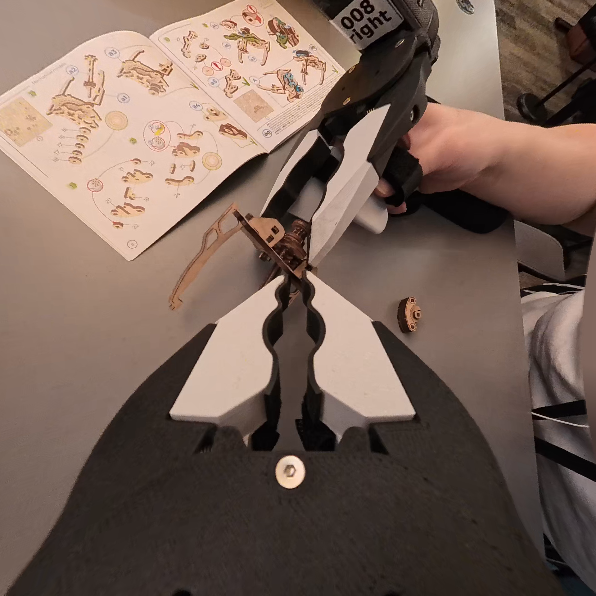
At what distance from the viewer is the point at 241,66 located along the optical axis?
0.783 ft

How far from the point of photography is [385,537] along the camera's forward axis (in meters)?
0.042

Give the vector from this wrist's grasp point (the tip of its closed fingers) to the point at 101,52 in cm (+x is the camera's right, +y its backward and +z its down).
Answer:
(-14.9, -3.7, -17.3)

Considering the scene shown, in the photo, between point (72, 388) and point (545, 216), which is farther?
point (545, 216)

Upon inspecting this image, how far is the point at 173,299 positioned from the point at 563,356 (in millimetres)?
340

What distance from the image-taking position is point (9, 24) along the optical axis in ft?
0.617

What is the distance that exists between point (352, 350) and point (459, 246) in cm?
25.8

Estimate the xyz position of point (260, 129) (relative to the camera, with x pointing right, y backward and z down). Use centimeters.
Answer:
(-3.4, -22.9, -15.4)

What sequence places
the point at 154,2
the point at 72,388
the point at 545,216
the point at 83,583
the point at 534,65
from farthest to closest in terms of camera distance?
the point at 534,65 → the point at 545,216 → the point at 154,2 → the point at 72,388 → the point at 83,583

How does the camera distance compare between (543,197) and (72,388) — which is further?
(543,197)

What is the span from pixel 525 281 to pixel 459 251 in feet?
4.269

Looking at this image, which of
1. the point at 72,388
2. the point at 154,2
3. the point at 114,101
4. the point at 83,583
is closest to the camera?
the point at 83,583

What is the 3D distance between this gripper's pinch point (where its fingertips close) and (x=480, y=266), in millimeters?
237

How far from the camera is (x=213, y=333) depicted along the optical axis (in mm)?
91

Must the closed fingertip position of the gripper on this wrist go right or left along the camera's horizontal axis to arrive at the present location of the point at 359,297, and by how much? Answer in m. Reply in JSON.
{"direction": "right", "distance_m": 0.056}

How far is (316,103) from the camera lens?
0.844ft

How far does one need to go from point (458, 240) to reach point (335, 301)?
0.788 feet

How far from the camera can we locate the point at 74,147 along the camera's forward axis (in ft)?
0.588

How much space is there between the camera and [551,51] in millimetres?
1883

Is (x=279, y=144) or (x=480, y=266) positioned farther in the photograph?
(x=480, y=266)

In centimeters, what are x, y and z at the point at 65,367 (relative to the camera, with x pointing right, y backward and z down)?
(-14.2, -15.3, 4.3)

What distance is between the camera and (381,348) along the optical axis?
0.084m

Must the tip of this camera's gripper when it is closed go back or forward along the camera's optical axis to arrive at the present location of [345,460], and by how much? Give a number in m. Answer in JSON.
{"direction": "back", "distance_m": 0.101}

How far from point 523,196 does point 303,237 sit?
259 mm

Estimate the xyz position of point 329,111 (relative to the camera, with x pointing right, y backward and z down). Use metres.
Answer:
(0.023, -0.183, -0.136)

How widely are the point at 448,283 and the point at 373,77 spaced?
0.192 meters

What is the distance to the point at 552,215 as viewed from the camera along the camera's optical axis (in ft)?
0.906
